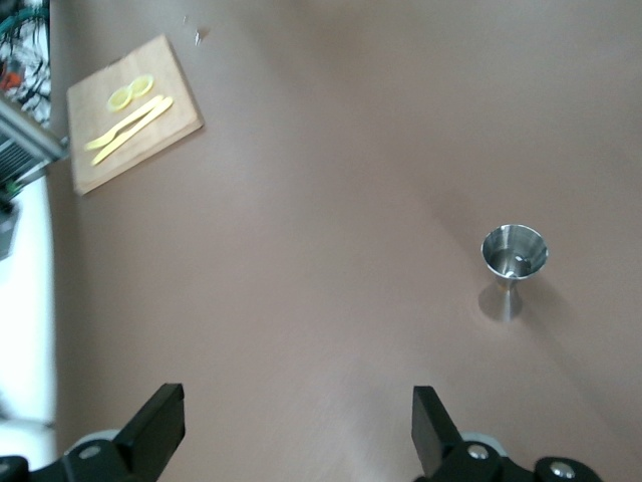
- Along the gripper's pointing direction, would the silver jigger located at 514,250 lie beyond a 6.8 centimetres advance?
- Yes.
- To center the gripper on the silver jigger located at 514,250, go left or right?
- Right.
